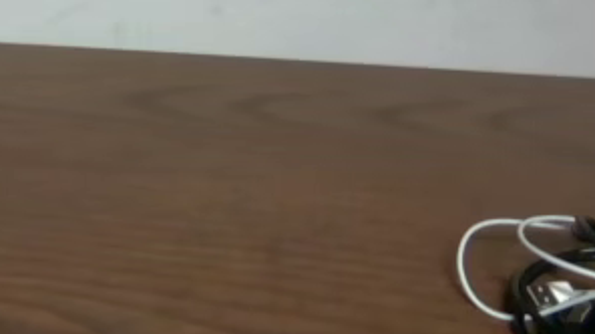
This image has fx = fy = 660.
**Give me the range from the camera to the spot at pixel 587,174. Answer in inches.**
I'd estimate 20.2 inches.

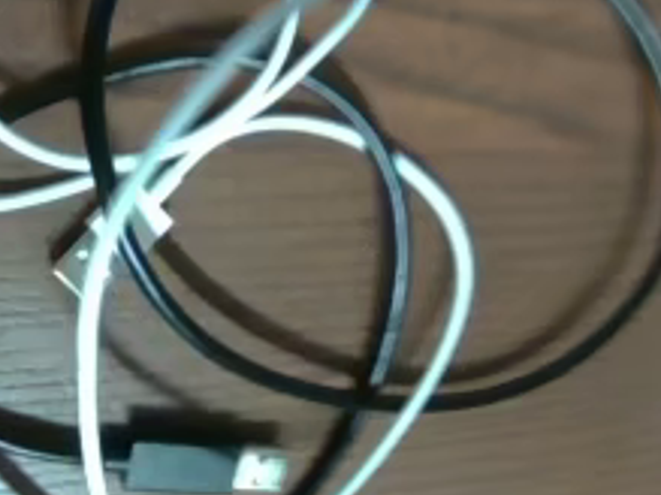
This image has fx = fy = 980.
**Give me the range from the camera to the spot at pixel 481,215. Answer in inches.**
I'd estimate 9.9 inches.

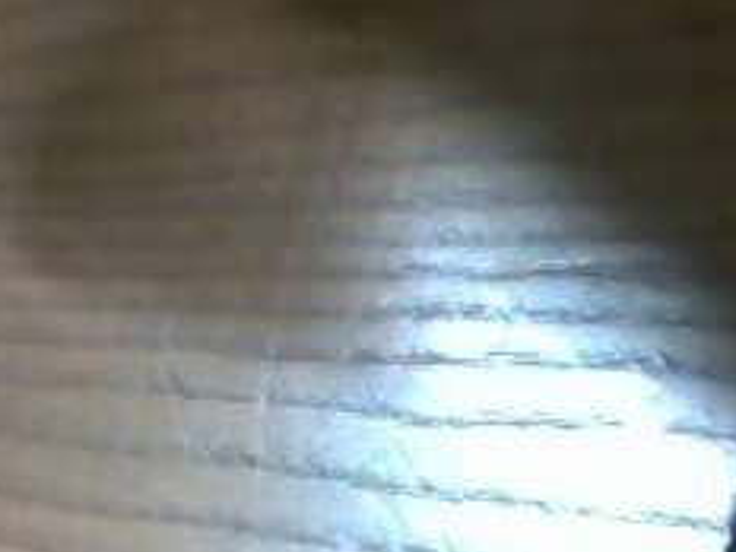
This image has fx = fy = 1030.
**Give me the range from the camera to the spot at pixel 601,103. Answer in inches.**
I'd estimate 3.7 inches.

